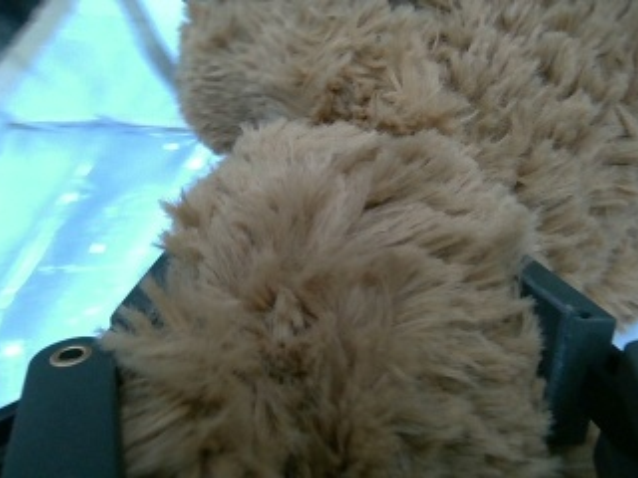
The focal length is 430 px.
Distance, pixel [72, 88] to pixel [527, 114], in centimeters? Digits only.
35.2
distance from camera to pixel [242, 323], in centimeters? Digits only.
7.3
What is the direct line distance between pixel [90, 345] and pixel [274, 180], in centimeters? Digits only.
4.3
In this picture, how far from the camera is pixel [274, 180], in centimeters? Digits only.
8.2
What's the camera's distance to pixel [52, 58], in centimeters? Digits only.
37.0
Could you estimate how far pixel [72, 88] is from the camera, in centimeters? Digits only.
33.8
